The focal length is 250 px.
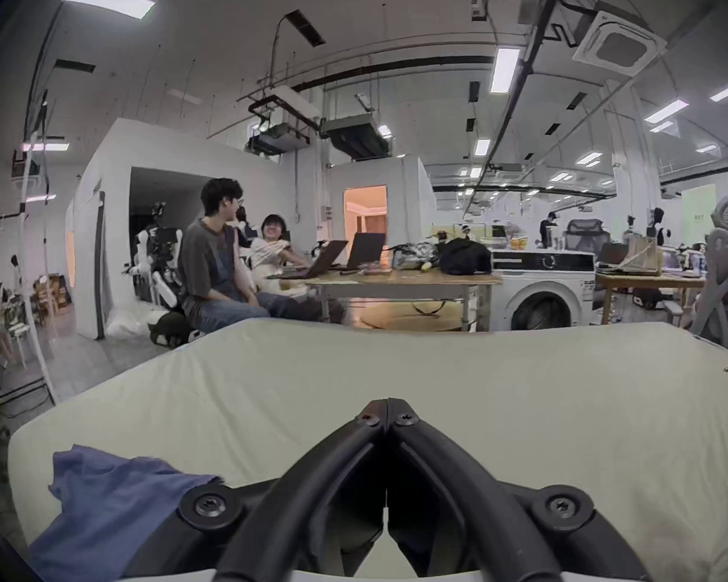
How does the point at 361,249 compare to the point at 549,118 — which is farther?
the point at 549,118

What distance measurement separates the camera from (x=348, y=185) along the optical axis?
20.147 feet

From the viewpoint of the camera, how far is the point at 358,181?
6064 mm

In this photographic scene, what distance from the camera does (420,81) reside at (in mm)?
4851

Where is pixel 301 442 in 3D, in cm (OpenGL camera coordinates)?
(-10.3, -24.0, -35.2)

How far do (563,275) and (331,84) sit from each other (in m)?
6.639

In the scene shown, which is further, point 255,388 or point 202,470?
point 255,388

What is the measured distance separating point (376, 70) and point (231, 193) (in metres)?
3.317

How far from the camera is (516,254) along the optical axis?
1.056 m

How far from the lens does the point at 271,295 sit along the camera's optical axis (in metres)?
1.484

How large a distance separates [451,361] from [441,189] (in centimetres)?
818.2

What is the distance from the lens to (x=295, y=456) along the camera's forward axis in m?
0.320

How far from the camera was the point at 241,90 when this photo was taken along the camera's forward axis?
4.291m

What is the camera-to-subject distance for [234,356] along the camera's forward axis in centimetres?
67.8

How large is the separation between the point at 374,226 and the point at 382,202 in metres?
0.676

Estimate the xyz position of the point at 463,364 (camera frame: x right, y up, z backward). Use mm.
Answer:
(255, -192, -604)

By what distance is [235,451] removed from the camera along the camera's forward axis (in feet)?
1.040

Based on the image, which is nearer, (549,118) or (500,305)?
(500,305)

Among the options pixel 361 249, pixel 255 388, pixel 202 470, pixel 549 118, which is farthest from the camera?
pixel 549 118

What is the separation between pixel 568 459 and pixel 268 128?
610.1cm

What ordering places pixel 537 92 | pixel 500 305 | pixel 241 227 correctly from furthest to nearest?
1. pixel 537 92
2. pixel 241 227
3. pixel 500 305

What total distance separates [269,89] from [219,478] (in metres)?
5.891

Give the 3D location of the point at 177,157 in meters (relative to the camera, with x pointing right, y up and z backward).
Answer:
(-3.138, 2.188, -3.130)
